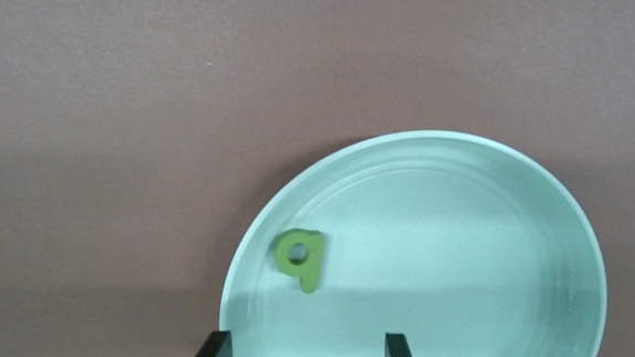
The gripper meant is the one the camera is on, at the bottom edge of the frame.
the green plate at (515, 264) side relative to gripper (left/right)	right
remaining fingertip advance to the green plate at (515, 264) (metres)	0.07
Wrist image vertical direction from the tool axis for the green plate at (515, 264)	up
